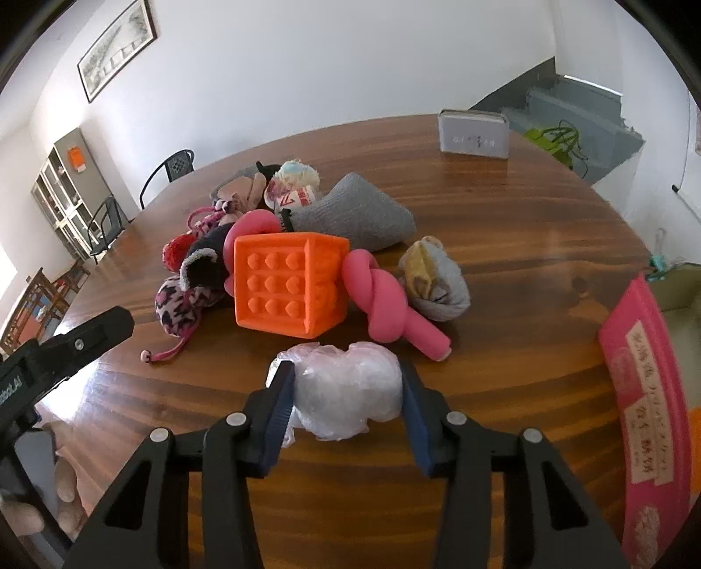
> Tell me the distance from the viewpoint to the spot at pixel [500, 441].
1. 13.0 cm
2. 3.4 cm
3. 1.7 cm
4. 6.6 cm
4
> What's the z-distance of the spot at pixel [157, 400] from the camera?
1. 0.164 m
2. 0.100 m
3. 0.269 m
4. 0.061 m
1
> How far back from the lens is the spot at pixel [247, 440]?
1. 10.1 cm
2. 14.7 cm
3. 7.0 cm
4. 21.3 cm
3
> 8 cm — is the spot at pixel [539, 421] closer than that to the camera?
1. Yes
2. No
2
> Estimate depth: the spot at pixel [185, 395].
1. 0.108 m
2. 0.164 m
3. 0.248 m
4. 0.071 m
2
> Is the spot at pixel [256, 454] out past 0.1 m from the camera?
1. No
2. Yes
1
